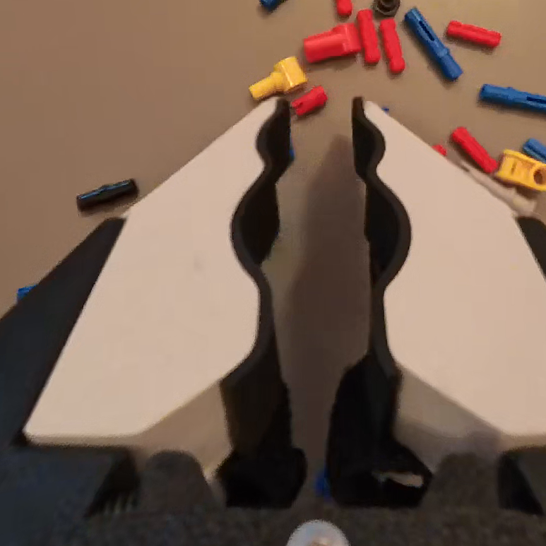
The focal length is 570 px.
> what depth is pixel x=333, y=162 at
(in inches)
~6.3 inches
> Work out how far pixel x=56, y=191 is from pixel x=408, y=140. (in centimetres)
~10.5 centimetres
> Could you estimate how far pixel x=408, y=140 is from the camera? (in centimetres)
~11.0 centimetres
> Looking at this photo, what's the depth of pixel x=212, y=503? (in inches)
~2.5 inches
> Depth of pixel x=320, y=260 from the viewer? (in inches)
~6.5 inches
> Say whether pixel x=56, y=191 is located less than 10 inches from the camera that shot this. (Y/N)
Y
